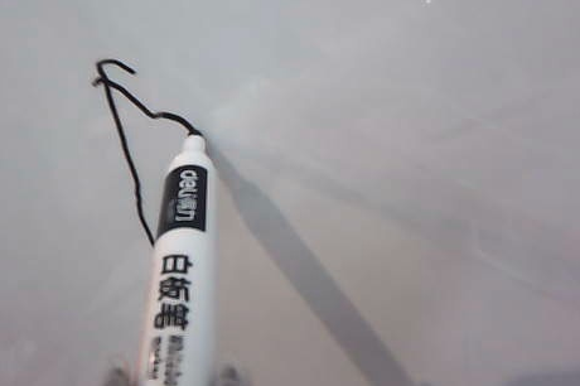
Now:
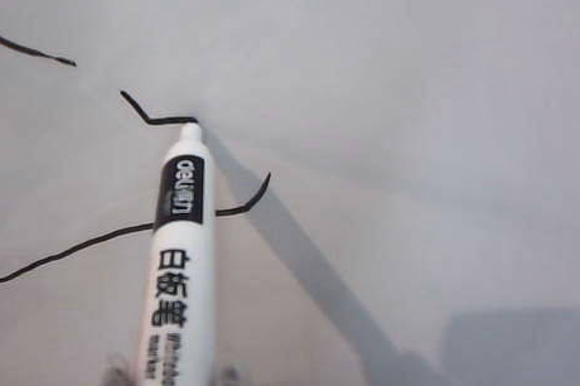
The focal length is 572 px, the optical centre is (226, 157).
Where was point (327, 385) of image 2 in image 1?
out of view
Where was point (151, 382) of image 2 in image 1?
on the gripper
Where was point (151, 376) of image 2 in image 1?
on the gripper
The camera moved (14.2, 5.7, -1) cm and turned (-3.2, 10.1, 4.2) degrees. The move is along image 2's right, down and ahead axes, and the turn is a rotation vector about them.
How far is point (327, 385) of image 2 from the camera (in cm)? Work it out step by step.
In image 1: out of view, so can't triangulate
Depth ≈ 26.6 cm
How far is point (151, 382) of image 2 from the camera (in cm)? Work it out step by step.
In image 1: it moves with the camera, so can't triangulate
Depth ≈ 8.8 cm
